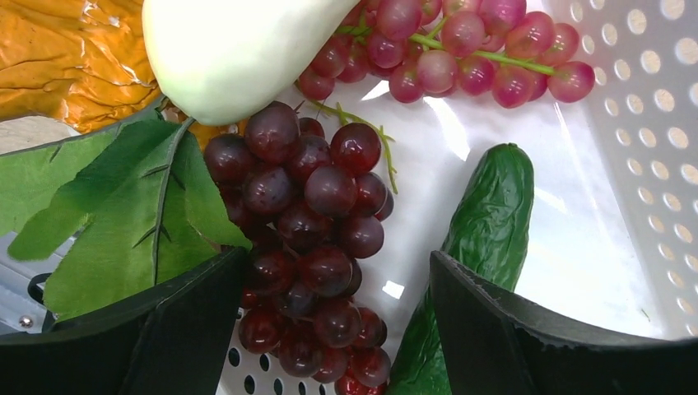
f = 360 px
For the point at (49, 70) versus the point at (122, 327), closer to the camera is the point at (122, 327).
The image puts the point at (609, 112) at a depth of 6.3 inches.
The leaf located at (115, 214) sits 4.5 inches from the camera.
